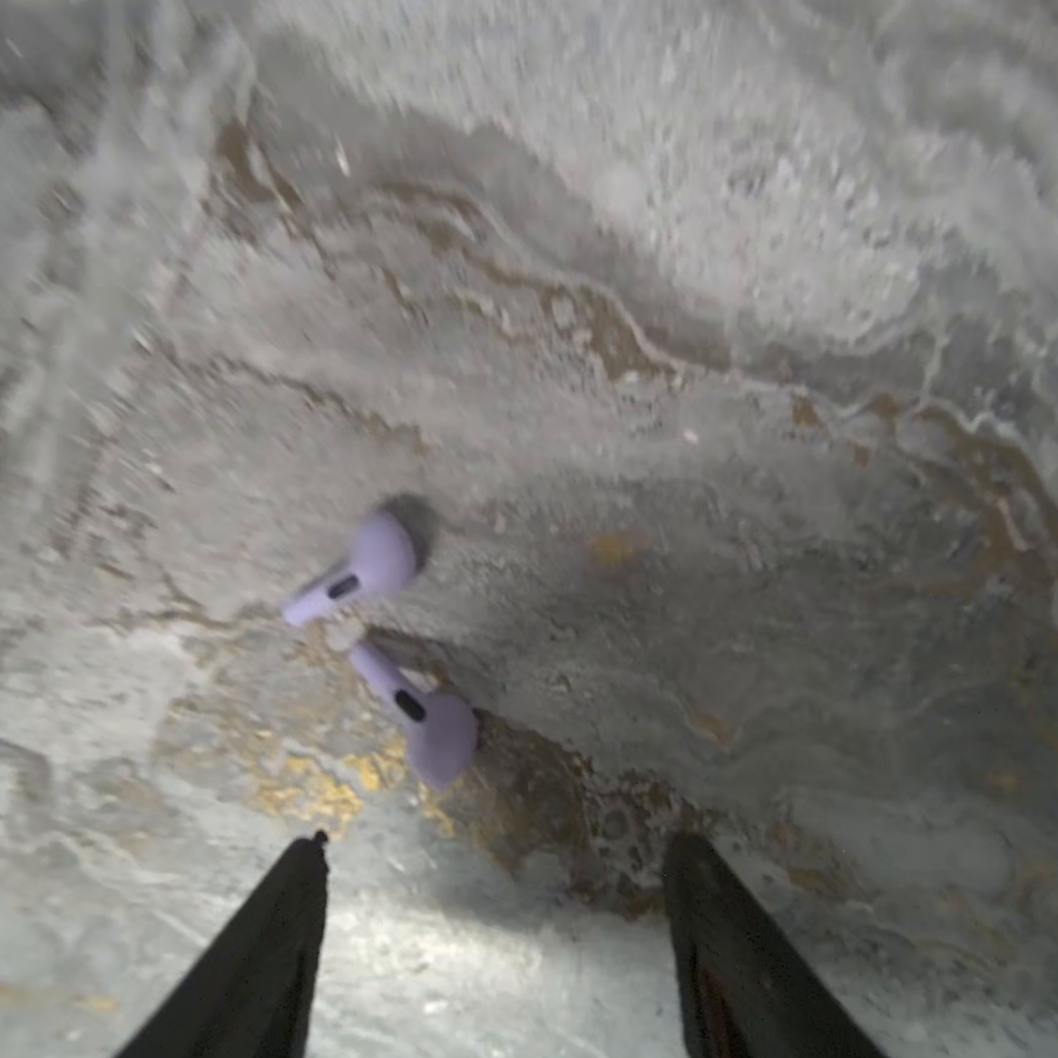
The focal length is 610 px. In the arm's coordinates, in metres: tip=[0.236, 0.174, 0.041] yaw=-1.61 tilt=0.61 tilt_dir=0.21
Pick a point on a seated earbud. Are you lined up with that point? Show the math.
Seated earbud: pixel (440, 724)
Where the gripper would land if lowered vertically: (517, 804)
Gap right in the image ≈ -0.016 m
Gap up in the image ≈ 0.015 m
Image right, in the arm's axes = (cos(yaw), sin(yaw)) = (cos(-1.61), sin(-1.61)) = (-0.039, -0.999)
Image up, in the arm's axes = (-sin(yaw), cos(yaw)) = (0.999, -0.039)
Move = gap right × image right + gap up × image up = -0.016 × (-0.039, -0.999) + 0.015 × (0.999, -0.039) = (0.016, 0.015) m
Goal = tip + move = (0.236, 0.174) + (0.016, 0.015) = (0.252, 0.189) m
Distance to move = √(0.016² + 0.015²) = 0.022 m
Lined up (within 0.02 m)? 0.022 ≥ 0.02, so no
